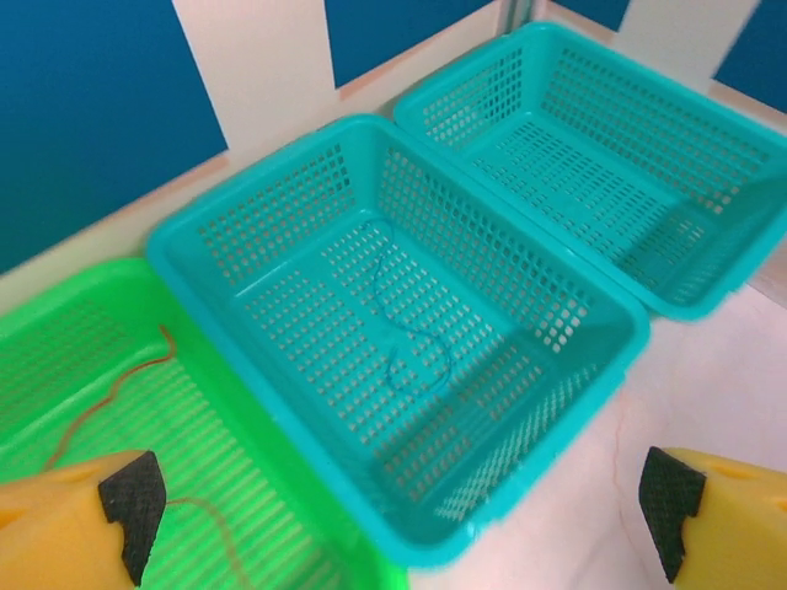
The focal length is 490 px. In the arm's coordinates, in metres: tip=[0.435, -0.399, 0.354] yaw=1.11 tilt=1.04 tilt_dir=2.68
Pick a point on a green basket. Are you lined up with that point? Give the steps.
Green basket: pixel (71, 341)
Going straight down, the gripper lands at: (404, 569)
Gap right in the picture ≈ -0.284 m
Gap up in the picture ≈ 0.177 m
Picture right, in the arm's axes = (cos(yaw), sin(yaw)) = (cos(1.11), sin(1.11)) = (0.445, 0.896)
Picture up, in the arm's axes = (-sin(yaw), cos(yaw)) = (-0.896, 0.445)
Move = gap right * picture right + gap up * picture up = -0.284 * (0.445, 0.896) + 0.177 * (-0.896, 0.445) = (-0.285, -0.176) m
Target = tip + move = (0.435, -0.399) + (-0.285, -0.176) = (0.150, -0.575) m
Length of the move = sqrt((-0.285)^2 + (-0.176)^2) = 0.335 m
Lined up (within 0.02 m)? 0.335 >= 0.02, so no
